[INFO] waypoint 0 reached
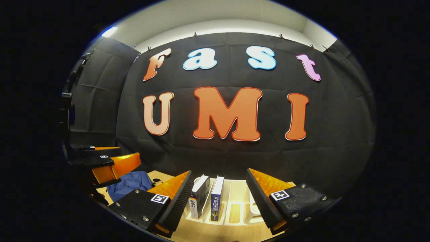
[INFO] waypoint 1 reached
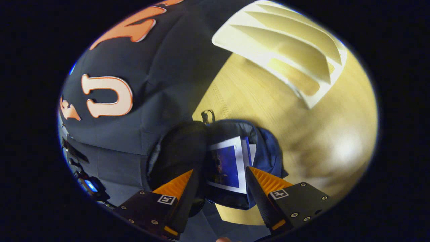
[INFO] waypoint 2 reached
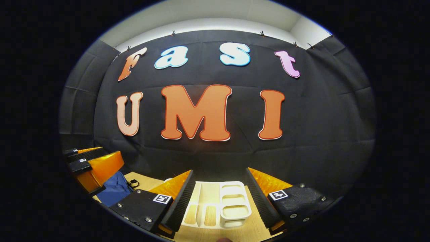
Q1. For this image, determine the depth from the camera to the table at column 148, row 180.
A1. 0.569 m

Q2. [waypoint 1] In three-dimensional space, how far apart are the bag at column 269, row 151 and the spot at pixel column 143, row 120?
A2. 0.603 m

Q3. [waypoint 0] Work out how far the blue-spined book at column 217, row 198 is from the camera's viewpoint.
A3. 0.252 m

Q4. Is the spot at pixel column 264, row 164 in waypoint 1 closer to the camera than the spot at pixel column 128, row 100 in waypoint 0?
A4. yes

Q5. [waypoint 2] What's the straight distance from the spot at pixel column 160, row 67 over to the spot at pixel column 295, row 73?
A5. 0.856 m

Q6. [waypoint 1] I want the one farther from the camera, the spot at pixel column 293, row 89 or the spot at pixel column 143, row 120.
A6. the spot at pixel column 143, row 120

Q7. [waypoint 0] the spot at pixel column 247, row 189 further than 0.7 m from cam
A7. no

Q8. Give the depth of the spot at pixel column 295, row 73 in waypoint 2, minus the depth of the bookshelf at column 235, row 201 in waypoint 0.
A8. 0.087 m

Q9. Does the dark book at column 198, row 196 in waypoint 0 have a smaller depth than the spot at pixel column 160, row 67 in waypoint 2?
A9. yes

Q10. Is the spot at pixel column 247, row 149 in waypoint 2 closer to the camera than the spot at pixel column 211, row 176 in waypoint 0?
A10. yes

